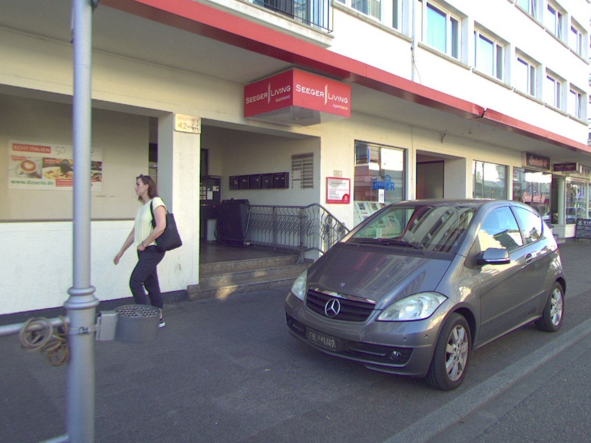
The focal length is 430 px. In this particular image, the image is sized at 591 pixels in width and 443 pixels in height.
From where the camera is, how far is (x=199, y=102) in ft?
21.2

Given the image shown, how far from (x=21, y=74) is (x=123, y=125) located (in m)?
2.76

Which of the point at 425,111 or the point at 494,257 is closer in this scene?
the point at 494,257

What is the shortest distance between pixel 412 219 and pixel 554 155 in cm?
1431

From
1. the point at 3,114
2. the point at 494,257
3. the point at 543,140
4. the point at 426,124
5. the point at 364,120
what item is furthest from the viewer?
the point at 543,140

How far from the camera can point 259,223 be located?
973 cm

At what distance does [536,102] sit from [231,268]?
45.1 feet

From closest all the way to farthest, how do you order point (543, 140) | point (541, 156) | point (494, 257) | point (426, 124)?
point (494, 257) < point (426, 124) < point (543, 140) < point (541, 156)

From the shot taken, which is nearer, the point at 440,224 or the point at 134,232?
the point at 134,232

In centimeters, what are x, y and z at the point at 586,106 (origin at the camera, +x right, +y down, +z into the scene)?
(1381, -526, 2015)

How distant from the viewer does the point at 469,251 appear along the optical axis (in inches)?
151

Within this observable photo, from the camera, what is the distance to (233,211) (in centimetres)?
952

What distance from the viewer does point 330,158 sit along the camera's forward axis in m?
8.42

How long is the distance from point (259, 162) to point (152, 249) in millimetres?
5203

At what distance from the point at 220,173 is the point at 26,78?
6124 millimetres

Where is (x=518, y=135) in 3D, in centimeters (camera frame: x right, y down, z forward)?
(636, -237, 1212)

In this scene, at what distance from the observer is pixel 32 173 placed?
267 inches

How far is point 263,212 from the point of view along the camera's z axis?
9313 millimetres

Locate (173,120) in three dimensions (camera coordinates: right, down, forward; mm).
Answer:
(-1775, -1405, 6175)

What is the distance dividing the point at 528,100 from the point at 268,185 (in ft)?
36.0

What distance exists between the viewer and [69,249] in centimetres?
535

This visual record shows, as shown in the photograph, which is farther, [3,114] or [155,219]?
[3,114]

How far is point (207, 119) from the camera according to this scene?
684cm
